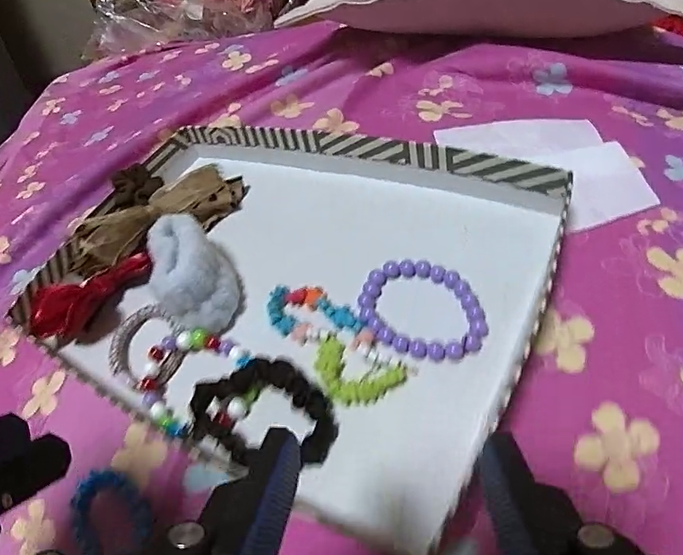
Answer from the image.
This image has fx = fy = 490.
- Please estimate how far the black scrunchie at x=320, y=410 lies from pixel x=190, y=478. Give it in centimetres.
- Roughly 8 centimetres.
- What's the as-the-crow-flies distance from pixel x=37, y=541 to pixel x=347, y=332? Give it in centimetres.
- Roughly 23 centimetres.
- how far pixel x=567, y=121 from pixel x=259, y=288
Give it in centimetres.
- Roughly 28 centimetres.
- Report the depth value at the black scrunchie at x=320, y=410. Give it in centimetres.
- Roughly 22 centimetres.
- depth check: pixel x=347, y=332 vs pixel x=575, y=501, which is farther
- Pixel x=347, y=332.
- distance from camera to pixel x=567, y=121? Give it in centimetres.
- Roughly 36 centimetres.
